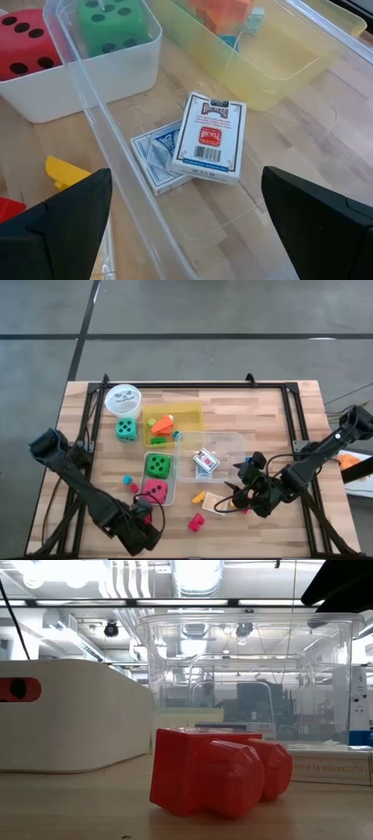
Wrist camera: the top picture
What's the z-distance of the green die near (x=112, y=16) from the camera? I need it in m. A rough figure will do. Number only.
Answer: 0.29
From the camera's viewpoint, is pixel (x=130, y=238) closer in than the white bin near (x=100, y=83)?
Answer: yes
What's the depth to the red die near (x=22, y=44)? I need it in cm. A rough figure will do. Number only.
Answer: 26
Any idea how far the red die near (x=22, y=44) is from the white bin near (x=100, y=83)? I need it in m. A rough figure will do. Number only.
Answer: 0.09
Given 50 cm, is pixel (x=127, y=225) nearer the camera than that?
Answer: yes
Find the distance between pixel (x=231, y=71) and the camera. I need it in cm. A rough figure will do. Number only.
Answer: 33
